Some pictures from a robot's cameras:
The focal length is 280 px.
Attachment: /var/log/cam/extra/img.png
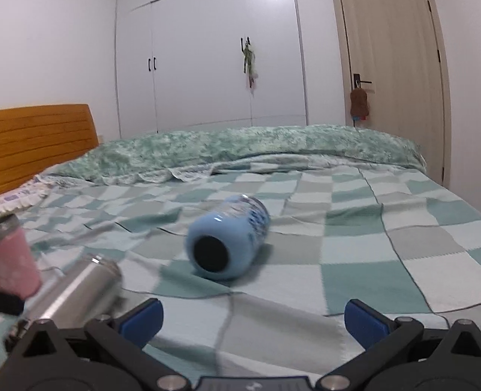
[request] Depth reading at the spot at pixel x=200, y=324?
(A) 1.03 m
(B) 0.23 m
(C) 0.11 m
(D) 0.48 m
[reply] (B) 0.23 m
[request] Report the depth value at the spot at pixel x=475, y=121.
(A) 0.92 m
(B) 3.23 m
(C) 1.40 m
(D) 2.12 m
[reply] (C) 1.40 m
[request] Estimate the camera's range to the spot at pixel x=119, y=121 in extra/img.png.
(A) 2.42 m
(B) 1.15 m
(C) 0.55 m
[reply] (A) 2.42 m
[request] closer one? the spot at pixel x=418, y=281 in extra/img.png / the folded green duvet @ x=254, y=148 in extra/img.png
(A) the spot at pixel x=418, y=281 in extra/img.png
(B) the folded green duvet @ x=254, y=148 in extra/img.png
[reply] (A) the spot at pixel x=418, y=281 in extra/img.png
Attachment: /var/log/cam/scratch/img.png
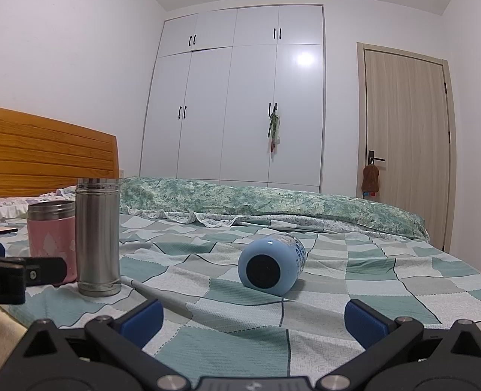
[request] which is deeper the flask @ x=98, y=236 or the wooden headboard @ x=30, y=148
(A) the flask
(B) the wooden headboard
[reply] (B) the wooden headboard
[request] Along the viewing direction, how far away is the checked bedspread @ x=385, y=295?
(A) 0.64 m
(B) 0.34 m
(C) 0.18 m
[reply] (B) 0.34 m
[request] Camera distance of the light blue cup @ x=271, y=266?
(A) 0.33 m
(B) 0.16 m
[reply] (A) 0.33 m
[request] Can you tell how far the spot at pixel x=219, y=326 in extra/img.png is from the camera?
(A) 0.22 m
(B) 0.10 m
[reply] (A) 0.22 m
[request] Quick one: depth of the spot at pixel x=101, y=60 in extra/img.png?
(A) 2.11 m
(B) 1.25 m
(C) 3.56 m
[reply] (A) 2.11 m
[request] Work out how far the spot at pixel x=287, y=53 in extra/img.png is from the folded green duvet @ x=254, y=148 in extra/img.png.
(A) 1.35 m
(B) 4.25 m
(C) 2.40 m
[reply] (A) 1.35 m
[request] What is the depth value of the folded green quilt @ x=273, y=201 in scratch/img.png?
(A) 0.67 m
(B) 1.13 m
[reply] (B) 1.13 m
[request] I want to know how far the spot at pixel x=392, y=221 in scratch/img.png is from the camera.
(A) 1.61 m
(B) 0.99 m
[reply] (B) 0.99 m
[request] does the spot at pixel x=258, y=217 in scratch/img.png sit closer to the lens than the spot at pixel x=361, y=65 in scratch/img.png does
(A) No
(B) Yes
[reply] (B) Yes
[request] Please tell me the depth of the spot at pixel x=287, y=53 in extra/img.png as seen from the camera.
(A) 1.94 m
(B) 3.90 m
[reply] (A) 1.94 m
